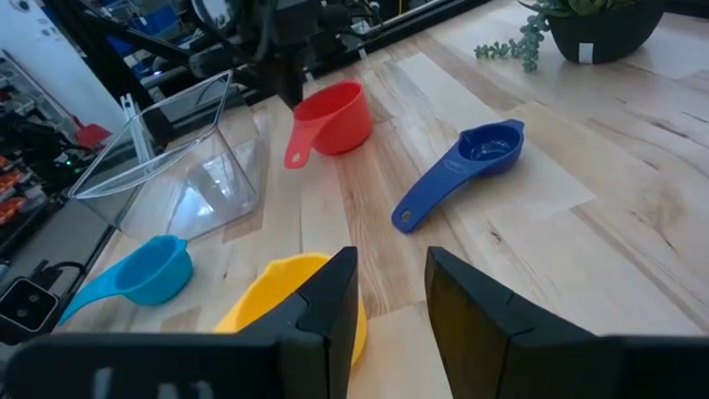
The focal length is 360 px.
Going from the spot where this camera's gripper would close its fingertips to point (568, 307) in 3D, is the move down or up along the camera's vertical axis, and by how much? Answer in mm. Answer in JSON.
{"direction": "down", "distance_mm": 40}

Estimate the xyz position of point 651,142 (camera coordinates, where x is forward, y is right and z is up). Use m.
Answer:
(0.265, 0.219, 0.045)

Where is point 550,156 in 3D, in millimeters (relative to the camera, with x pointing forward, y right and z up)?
(292, 156, 37)

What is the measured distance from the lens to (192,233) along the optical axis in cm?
39.1

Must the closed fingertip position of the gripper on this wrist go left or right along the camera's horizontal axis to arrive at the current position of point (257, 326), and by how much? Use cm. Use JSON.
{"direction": "left", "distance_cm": 2.8}

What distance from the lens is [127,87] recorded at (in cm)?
64.3

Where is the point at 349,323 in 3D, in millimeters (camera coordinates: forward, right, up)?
(83, -2, -28)

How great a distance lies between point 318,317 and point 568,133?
31.6 centimetres

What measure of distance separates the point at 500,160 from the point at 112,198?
0.346 m

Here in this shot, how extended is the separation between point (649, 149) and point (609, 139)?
1.12 inches

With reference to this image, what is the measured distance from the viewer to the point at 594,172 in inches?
10.37

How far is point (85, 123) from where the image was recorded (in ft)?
11.081

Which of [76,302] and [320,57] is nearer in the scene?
[76,302]

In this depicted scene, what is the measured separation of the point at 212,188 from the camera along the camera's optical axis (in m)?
0.368

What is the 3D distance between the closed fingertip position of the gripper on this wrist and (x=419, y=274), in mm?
149

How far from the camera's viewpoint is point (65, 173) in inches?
27.47

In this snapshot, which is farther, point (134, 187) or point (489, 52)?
point (489, 52)

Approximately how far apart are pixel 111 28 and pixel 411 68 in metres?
0.491

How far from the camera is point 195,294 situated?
12.67 inches

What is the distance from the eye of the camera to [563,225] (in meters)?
0.239

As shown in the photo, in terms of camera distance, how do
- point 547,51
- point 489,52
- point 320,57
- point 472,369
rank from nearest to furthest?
point 472,369
point 547,51
point 489,52
point 320,57

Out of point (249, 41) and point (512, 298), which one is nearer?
point (512, 298)

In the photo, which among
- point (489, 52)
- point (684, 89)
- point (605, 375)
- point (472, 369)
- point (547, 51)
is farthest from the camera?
point (489, 52)

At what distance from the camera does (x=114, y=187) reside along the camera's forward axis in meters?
0.328

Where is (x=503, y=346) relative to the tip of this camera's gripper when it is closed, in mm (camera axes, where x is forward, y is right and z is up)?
(-50, 13, -5)

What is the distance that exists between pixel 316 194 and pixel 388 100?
7.44 inches

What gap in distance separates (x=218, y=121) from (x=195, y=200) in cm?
8.6
